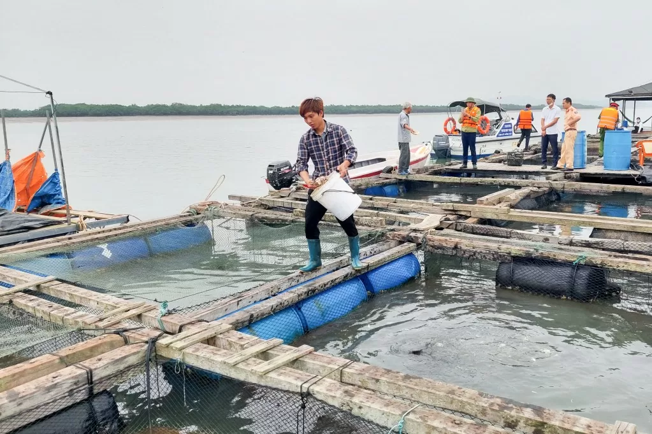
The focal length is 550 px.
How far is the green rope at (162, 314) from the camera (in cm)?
441.4
